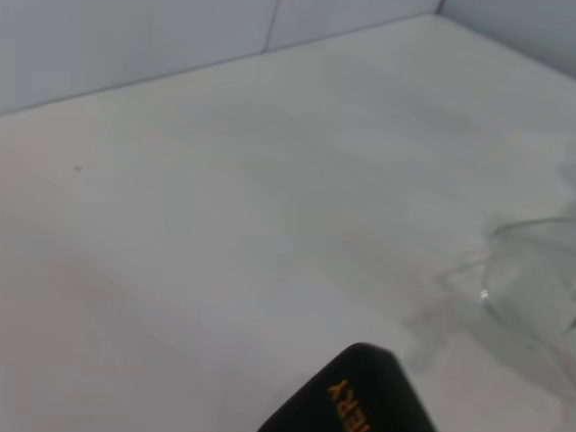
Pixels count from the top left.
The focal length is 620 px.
depth to the spot at (526, 242) ... 0.46 m
the spot at (38, 316) depth value ... 0.30 m
the spot at (381, 75) depth value ... 0.62 m
the spot at (555, 21) camera distance ... 0.75 m
